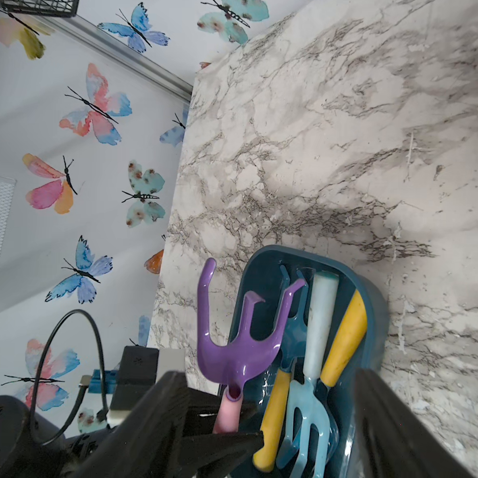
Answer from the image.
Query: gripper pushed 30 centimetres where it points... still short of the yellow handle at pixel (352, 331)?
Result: No.
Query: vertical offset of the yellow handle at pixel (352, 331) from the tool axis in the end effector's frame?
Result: Down: 9.2 centimetres.
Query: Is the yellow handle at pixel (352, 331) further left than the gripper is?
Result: No.
